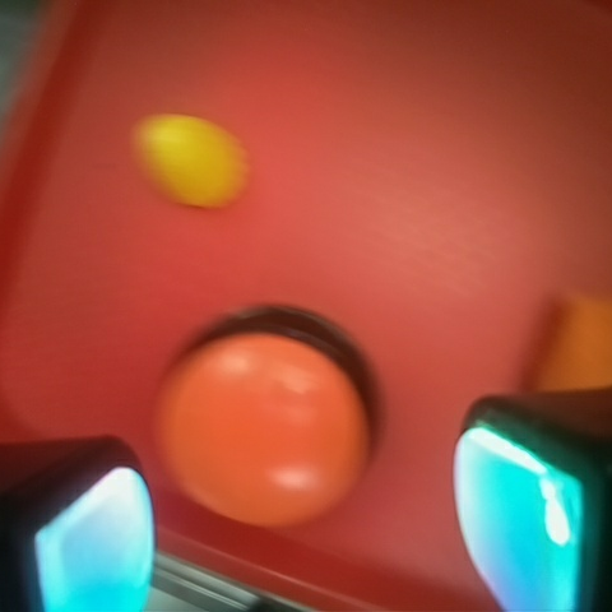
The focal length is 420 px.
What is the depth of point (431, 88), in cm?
17.8
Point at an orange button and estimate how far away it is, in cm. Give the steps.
Position in the image: (262, 429)
Edges: (220, 514), (305, 344)
Apparent size = sqrt((305 - 220)^2 + (514 - 344)^2) = 190 px
Physical size: about 7.6 cm
Depth = focal length * physical size / apparent size = 420 * 7.6 / 190 = 16.8 cm
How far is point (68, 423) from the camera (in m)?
0.193
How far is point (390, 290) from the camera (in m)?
0.184
